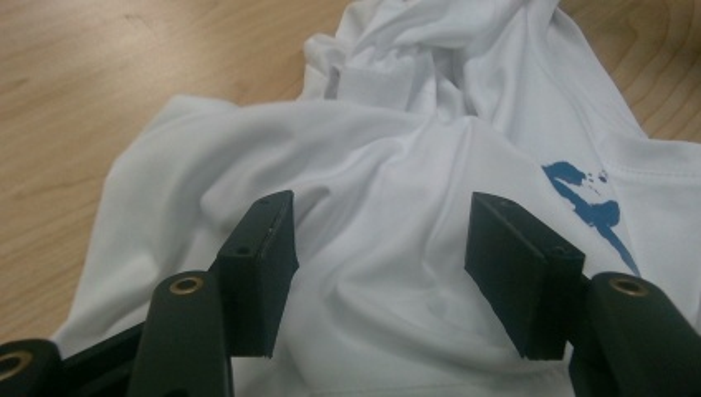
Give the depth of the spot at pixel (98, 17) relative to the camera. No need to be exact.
18 cm
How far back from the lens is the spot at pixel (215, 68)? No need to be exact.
17 cm
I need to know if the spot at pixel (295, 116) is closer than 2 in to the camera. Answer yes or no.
no
